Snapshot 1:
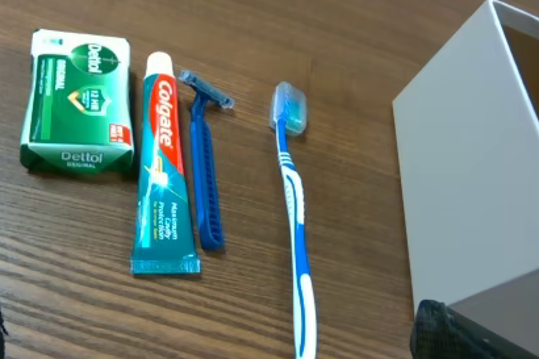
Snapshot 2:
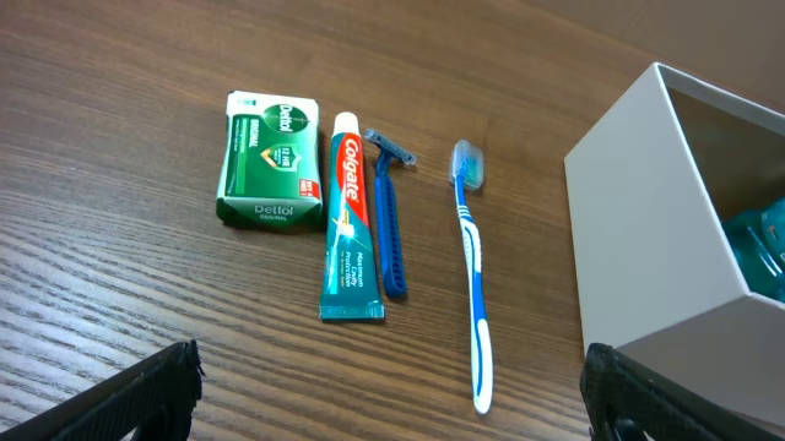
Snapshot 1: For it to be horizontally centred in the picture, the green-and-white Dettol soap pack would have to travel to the right.
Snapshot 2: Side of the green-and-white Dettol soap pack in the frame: left.
